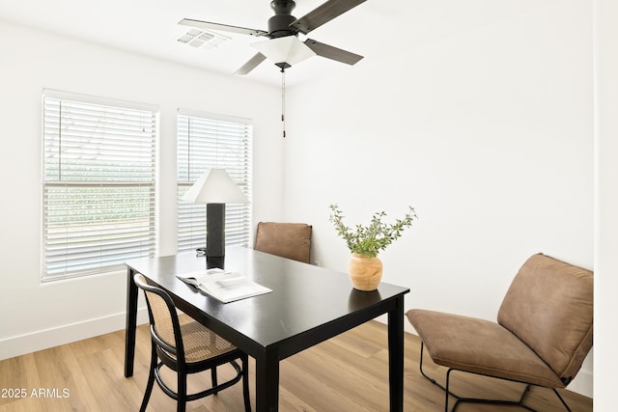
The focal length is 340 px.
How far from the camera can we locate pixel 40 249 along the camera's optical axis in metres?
2.80

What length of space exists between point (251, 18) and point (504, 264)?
8.60 feet

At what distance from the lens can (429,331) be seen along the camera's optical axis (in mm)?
2092

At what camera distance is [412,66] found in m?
3.08

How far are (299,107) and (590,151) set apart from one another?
2936mm

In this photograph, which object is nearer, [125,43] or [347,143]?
[125,43]

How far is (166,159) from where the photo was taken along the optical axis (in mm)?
3457

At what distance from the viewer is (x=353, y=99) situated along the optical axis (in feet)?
11.8

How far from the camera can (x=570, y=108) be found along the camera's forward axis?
2.24 m

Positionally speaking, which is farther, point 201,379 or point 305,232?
point 305,232

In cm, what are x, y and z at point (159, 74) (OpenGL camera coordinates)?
(-147, 129, -335)

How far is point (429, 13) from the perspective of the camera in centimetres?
243

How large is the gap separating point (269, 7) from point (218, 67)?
1401 millimetres

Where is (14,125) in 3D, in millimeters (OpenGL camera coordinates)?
(-2286, 621, -2643)

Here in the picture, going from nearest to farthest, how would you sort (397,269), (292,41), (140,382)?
(292,41), (140,382), (397,269)

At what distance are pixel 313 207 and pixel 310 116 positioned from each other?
110cm

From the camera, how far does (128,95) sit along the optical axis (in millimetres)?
3176

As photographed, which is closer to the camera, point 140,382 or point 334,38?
point 140,382

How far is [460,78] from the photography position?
2.78m

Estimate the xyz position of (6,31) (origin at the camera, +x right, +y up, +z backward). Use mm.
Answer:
(-2288, 1321, -2578)

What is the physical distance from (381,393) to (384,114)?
7.86 feet

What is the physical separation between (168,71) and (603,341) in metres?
3.75

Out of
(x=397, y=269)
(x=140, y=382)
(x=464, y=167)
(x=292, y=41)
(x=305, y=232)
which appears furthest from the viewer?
(x=305, y=232)
